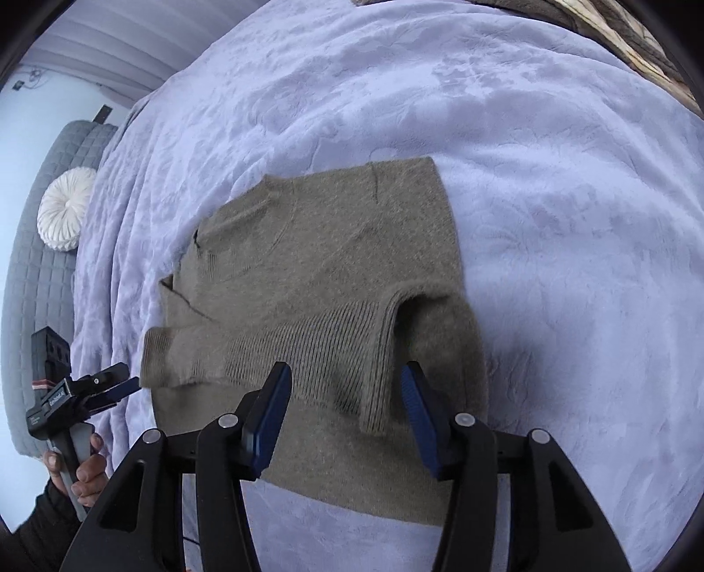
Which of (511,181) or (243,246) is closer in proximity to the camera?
(511,181)

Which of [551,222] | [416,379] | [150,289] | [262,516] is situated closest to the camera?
[416,379]

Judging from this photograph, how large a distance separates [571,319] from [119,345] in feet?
2.223

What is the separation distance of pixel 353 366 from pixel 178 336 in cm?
24.0

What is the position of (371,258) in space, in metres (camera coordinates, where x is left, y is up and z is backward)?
(-0.019, 0.029, -0.190)

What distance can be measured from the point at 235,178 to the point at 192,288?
0.474 feet

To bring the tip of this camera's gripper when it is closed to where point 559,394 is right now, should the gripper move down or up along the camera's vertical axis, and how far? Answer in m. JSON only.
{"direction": "down", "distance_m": 0.023}

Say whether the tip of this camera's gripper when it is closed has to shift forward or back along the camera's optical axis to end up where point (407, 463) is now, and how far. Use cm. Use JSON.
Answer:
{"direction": "forward", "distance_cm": 2.3}

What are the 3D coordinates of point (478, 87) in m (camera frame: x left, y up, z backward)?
(-0.109, 0.175, -0.150)

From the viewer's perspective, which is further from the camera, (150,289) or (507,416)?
(150,289)

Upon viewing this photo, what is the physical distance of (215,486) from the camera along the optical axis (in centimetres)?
4.9

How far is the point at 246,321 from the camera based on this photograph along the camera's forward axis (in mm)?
247

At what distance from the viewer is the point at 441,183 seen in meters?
0.165

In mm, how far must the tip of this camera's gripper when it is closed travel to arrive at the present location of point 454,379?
61

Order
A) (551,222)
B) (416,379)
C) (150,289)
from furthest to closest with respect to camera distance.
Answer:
1. (150,289)
2. (551,222)
3. (416,379)

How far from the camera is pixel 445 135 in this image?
0.544ft

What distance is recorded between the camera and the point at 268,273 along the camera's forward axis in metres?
0.238

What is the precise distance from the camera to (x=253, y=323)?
242 millimetres

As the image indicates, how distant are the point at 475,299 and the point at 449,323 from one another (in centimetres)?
3.2

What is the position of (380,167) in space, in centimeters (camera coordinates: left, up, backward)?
(-2.7, 10.3, -19.2)

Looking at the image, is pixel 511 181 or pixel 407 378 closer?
pixel 407 378

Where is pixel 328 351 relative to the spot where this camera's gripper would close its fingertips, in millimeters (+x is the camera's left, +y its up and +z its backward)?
(11, 6, -25)

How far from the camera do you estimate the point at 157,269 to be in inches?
14.19

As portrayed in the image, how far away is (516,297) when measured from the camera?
0.467ft

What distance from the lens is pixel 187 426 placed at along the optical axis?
0.254 meters

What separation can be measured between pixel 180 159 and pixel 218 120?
0.122 meters

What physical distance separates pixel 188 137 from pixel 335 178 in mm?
459
